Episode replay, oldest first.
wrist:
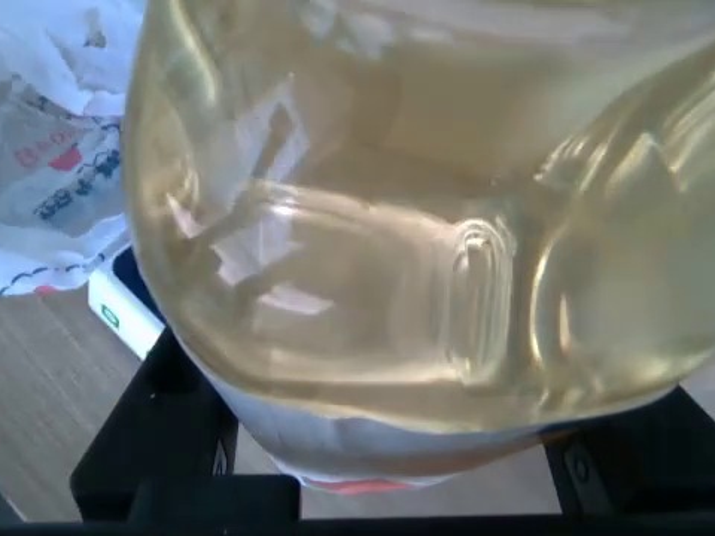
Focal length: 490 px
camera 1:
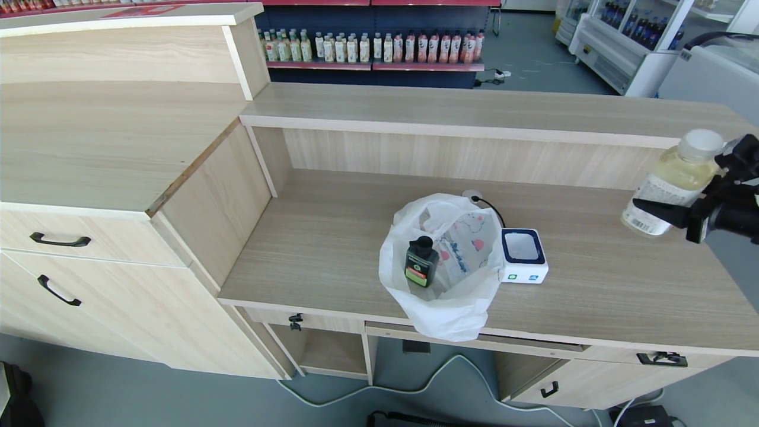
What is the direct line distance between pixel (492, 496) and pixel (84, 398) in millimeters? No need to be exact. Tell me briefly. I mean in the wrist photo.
Looks like 329 mm.
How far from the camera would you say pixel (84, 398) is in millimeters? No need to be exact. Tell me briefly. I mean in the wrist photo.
Depth: 328 mm.
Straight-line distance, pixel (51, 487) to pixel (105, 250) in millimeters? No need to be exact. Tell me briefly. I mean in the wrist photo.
155 mm
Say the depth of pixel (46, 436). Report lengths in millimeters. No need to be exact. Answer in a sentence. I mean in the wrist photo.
It's roughly 310 mm from the lens.
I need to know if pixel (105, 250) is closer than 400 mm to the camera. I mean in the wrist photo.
yes
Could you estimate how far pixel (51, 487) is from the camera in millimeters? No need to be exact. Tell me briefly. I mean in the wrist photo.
298 mm, roughly.
